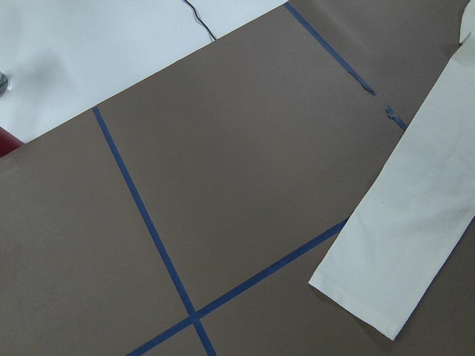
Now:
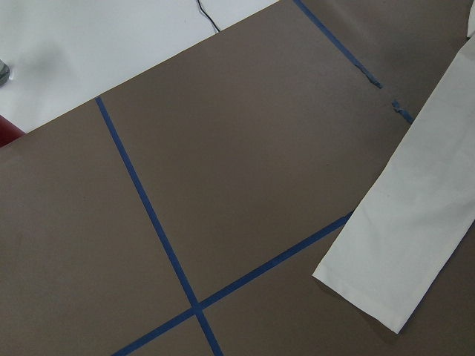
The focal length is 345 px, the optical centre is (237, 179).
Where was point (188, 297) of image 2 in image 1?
[186, 305]
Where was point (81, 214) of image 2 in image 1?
[79, 224]
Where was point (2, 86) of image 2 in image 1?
[1, 96]
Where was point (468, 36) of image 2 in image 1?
[461, 42]
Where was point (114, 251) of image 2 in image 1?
[112, 261]
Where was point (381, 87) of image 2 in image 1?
[374, 94]
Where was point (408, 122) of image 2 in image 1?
[402, 129]
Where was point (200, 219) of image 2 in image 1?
[196, 227]
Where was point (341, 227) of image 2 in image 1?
[336, 234]
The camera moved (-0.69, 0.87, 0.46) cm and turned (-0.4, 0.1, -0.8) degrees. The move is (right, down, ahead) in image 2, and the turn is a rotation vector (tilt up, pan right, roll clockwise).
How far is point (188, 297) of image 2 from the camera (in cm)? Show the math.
In image 1: (186, 305)
Lens distortion: small
Corrected for the turn = (186, 305) rotated by (0.4, -0.1, 0.8) degrees = (184, 302)
Shift in y = 302 - 297 = 5 px, too small to triangulate
Depth ≈ 45.7 cm
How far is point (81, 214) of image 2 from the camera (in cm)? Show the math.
In image 1: (79, 224)
Lens distortion: small
Corrected for the turn = (79, 224) rotated by (0.4, -0.1, 0.8) degrees = (78, 219)
Shift in y = 219 - 214 = 5 px, too small to triangulate
Depth ≈ 52.1 cm
